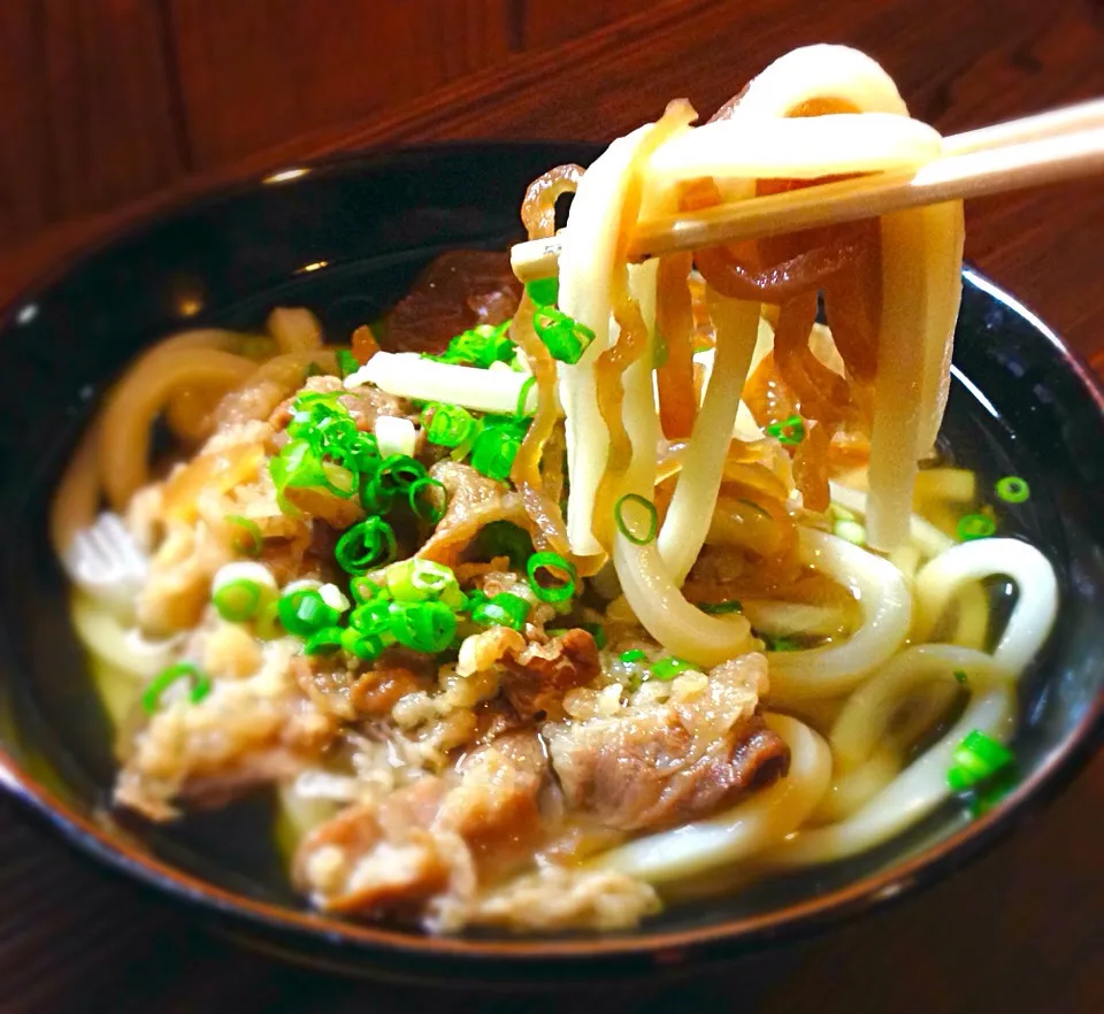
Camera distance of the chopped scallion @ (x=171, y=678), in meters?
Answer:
The camera is 0.234 meters from the chopped scallion @ (x=171, y=678).
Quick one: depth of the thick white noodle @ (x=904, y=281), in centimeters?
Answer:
It's 24.9 centimeters away.
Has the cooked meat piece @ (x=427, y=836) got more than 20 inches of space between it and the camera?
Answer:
No
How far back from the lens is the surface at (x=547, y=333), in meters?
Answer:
Looks like 0.252 meters.
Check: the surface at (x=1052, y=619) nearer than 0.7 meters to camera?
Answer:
Yes
